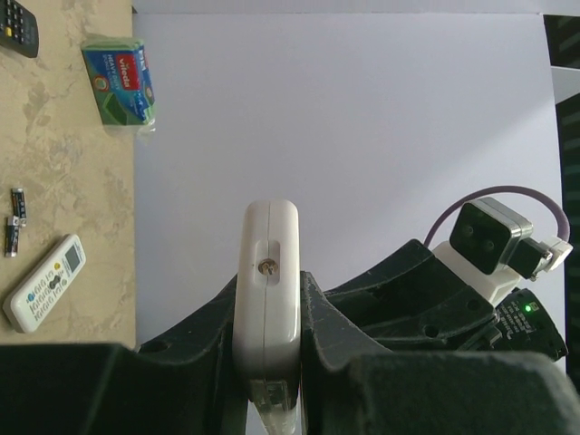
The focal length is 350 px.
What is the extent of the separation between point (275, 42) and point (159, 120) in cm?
31.1

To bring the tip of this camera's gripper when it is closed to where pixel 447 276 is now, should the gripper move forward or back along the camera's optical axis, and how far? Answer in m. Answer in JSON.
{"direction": "forward", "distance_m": 0.094}

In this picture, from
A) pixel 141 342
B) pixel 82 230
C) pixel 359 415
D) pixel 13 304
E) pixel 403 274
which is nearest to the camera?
pixel 359 415

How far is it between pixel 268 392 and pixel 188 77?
0.80 meters

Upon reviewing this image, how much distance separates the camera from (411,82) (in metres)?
0.79

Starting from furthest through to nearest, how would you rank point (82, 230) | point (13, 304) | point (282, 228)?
1. point (82, 230)
2. point (13, 304)
3. point (282, 228)

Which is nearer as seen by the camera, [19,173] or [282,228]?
[282,228]

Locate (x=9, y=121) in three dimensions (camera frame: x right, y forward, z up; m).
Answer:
(-0.306, 0.373, 0.105)

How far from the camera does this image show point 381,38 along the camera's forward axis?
2.608 feet

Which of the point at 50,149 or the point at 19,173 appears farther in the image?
the point at 50,149

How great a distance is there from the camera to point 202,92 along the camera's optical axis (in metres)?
0.77

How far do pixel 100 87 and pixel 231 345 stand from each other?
0.59 meters

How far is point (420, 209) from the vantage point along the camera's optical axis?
775mm

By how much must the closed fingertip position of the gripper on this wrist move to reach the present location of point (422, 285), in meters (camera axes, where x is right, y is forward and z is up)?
(0.097, 0.099, -0.021)

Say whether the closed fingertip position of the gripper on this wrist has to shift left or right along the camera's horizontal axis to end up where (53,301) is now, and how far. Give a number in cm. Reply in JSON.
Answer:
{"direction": "left", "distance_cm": 27.3}

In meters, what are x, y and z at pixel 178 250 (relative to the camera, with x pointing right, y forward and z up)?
(-0.247, 0.744, -0.064)

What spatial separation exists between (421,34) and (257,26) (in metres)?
0.37

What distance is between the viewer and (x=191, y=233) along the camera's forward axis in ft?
2.45

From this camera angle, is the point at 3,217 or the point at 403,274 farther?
the point at 3,217

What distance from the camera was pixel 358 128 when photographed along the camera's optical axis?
779mm

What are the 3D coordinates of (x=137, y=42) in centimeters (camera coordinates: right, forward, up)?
(-24.8, 54.8, 27.9)

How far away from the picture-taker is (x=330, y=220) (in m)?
0.77

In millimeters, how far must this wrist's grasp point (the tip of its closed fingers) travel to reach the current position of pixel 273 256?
53

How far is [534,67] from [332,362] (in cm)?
99.8

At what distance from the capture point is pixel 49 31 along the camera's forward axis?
44.3 centimetres

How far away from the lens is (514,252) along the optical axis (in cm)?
23.3
